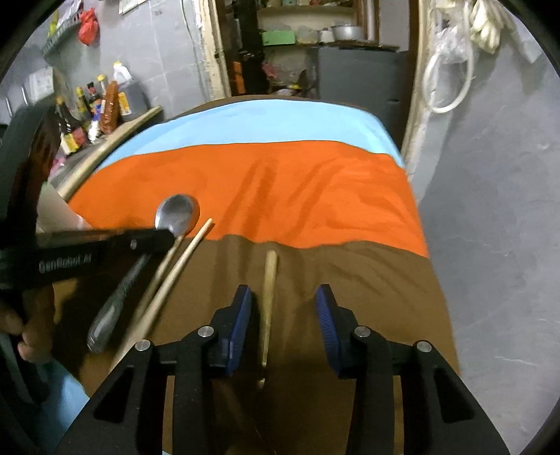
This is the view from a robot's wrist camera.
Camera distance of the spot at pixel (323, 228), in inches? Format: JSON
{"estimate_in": 6.6}
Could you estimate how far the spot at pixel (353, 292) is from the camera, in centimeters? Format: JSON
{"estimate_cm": 12.8}
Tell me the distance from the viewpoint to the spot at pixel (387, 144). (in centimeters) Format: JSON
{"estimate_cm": 26.7}
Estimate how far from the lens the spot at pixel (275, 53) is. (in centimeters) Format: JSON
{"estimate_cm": 134.5}
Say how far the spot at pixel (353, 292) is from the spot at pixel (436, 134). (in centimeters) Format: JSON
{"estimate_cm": 80.8}
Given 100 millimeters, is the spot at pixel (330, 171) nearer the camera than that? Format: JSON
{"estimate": false}
